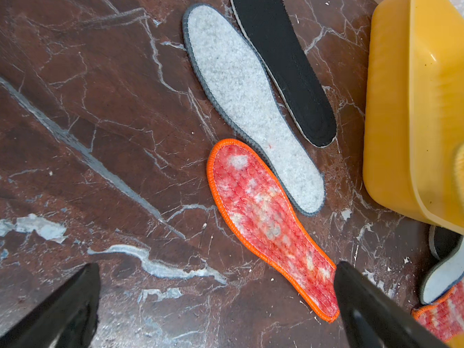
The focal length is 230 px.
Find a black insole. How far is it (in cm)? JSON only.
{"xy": [279, 48], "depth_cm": 28.6}
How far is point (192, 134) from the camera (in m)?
0.228
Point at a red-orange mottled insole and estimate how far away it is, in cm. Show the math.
Position in the image: (268, 220)
Edges: (214, 145), (332, 321)
Apparent size = sqrt((332 - 214)^2 + (321 - 145)^2) = 212 px
Actual size ≈ 23.8 cm
Depth = focal length * actual size / apparent size = 230 * 23.8 / 212 = 25.8 cm
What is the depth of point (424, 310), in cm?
36.0
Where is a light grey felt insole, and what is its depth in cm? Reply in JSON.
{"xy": [251, 106], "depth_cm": 25.6}
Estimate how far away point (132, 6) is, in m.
0.215
